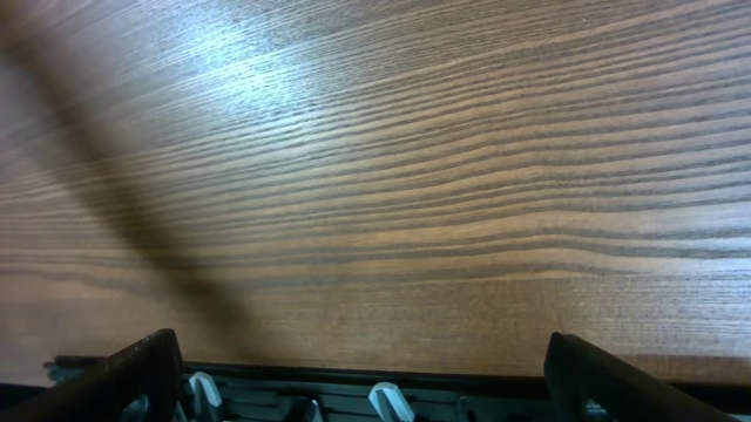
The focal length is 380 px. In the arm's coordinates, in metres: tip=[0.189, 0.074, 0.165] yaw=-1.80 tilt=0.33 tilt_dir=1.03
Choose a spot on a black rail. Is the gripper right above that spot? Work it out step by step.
Black rail: at (351, 393)
Where the gripper would land: (455, 181)
Error right in the picture ≈ -0.071 m
Error up in the picture ≈ -0.192 m
Picture right, in the arm's axes = (cos(yaw), sin(yaw)) = (cos(-1.80), sin(-1.80)) = (-0.227, -0.974)
Picture up, in the arm's axes = (-sin(yaw), cos(yaw)) = (0.974, -0.227)
Move = error right × picture right + error up × picture up = -0.071 × (-0.227, -0.974) + (-0.192) × (0.974, -0.227) = (-0.171, 0.113) m
New position = tip + move = (0.189, 0.074) + (-0.171, 0.113) = (0.018, 0.187) m
Length of the move = √((-0.171)² + 0.113²) = 0.205 m
Lined up (within 0.02 m)? 0.205 ≥ 0.02, so no
